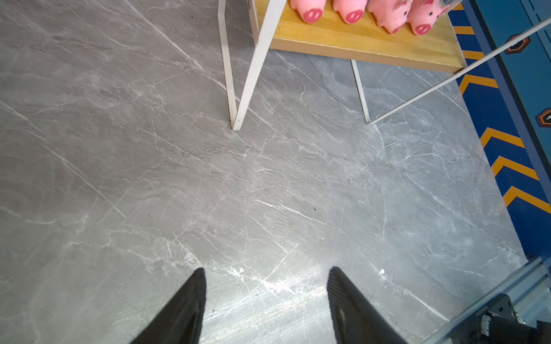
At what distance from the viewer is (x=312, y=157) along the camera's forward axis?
1.113 feet

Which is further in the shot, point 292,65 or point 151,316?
point 292,65

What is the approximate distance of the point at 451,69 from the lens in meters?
0.254

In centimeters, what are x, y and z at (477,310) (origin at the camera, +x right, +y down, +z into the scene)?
(42.2, 26.8, 39.0)

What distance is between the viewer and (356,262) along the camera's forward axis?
1.062 ft

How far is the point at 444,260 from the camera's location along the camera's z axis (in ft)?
1.284

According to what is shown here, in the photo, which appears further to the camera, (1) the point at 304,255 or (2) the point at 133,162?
(1) the point at 304,255

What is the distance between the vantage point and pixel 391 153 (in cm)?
40.8

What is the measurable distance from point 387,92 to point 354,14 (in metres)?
0.333

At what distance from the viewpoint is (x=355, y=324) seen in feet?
0.226

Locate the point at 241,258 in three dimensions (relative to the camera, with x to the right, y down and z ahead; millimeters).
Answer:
(-37, 116, 266)

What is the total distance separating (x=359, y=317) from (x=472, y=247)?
567 millimetres

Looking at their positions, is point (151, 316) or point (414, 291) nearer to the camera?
point (151, 316)

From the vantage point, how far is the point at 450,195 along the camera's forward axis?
1.448 feet

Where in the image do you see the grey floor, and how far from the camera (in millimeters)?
(149, 179), 250 millimeters

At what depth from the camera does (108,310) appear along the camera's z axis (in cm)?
21.0

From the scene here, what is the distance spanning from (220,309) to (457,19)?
95.3 centimetres

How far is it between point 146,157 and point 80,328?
0.181m
